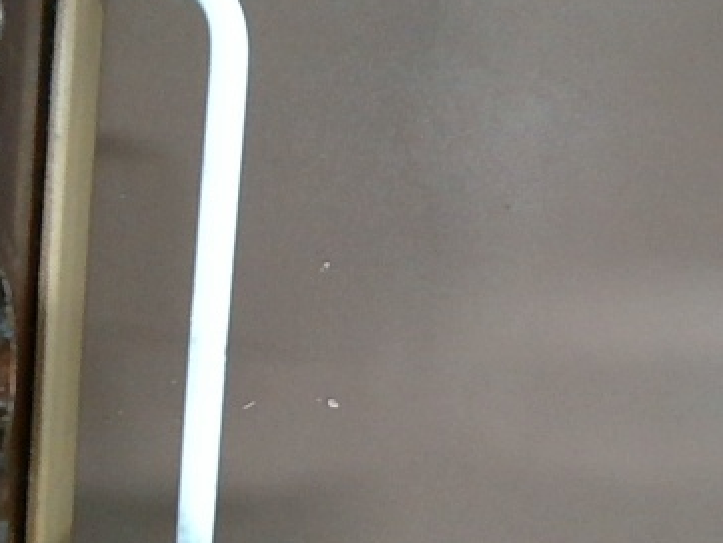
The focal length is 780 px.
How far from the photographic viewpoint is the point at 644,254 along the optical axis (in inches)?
12.33

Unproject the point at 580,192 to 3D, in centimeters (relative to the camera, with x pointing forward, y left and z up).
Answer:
(31.0, -9.0, 3.2)

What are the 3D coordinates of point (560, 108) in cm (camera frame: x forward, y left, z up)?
(30.8, -8.0, 6.6)

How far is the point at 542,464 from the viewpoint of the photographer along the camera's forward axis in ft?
1.031

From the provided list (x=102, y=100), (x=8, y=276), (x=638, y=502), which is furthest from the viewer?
(x=638, y=502)

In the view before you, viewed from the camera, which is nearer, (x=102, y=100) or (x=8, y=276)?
(x=8, y=276)

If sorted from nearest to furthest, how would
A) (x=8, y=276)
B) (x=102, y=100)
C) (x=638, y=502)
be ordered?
1. (x=8, y=276)
2. (x=102, y=100)
3. (x=638, y=502)

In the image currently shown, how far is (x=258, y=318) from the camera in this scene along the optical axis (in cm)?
30.4

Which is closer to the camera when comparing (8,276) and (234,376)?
(8,276)

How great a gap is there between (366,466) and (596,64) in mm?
187

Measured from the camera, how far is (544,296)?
31.1 cm

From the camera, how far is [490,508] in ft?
1.029

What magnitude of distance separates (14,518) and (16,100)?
68 mm

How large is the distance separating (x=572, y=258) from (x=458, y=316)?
53 mm

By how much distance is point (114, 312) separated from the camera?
0.301m

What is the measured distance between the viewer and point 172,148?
30.0 centimetres

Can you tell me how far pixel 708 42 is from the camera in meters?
0.311

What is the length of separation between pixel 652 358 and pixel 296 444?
152mm

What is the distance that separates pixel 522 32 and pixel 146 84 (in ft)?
0.476

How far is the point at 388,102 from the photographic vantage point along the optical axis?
30.4cm

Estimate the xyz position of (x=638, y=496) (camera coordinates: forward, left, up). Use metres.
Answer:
(0.318, -0.119, -0.097)

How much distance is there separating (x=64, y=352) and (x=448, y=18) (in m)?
0.215

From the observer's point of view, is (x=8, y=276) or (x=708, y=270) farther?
(x=708, y=270)
